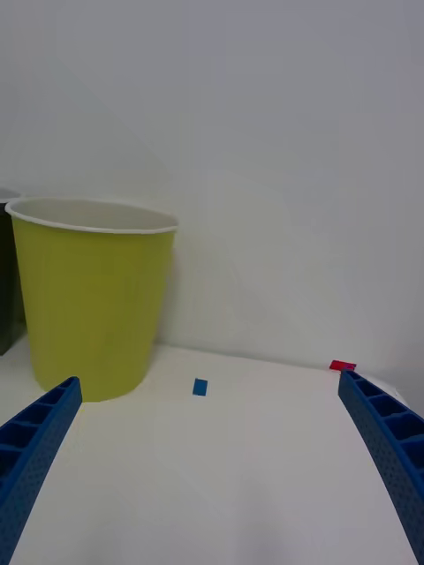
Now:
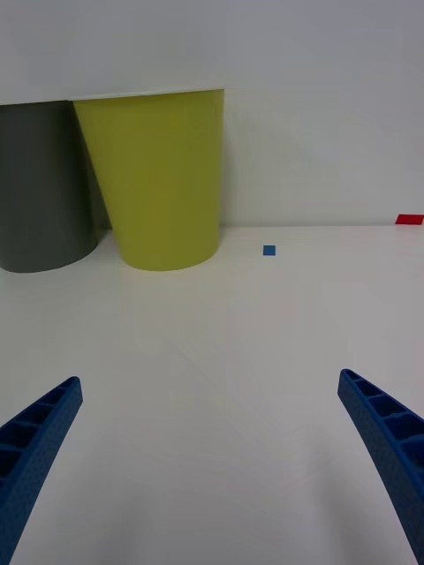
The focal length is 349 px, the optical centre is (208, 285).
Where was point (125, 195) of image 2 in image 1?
[50, 318]
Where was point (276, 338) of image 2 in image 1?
[188, 532]
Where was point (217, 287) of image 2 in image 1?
[135, 436]
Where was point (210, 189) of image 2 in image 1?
[147, 321]
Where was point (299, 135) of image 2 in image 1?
[247, 272]
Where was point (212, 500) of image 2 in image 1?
out of view
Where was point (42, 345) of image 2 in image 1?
out of view
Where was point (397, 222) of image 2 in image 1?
[331, 367]
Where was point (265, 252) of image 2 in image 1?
[196, 389]
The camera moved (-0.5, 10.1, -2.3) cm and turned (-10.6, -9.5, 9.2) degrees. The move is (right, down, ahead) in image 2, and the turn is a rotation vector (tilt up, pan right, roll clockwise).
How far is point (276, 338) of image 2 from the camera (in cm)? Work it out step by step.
In image 1: (188, 532)
Lens distortion: too large to triangulate
Estimated depth ≈ 35.7 cm
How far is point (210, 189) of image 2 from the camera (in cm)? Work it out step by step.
In image 1: (147, 321)
Lens distortion: small
Without the rotation = (147, 321) rotated by (10.6, 9.5, -9.2) degrees = (207, 261)
Shift in y = 261 - 189 = 72 px
Pixels from centre = 261 - 285 = -24 px
Depth = (focal length × move down - pixels from centre × move ahead) / shift = (349 × 10.1 - (-24) × (-2.3)) / 72 = (3524.9 - 55.2) / 72 = 3469.7 / 72 = 48.2 cm
